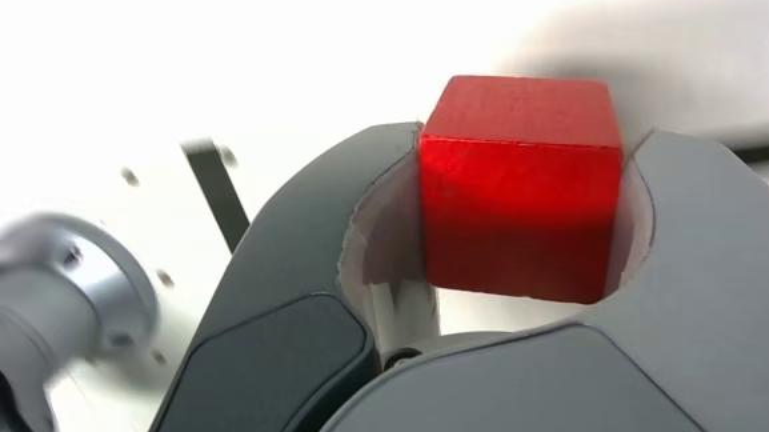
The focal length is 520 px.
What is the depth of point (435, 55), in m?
0.222
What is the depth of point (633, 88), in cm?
21.2
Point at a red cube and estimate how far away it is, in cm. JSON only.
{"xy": [520, 156], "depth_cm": 10.1}
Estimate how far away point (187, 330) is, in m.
0.324
